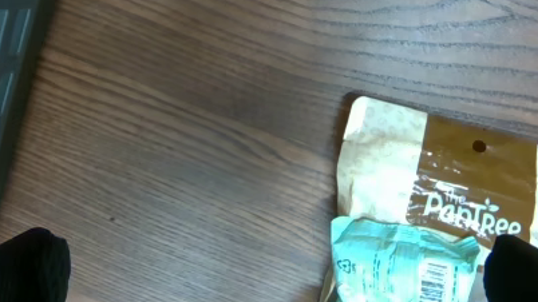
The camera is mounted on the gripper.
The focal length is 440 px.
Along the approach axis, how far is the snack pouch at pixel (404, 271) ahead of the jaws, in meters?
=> 0.101m
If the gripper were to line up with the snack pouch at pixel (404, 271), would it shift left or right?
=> right
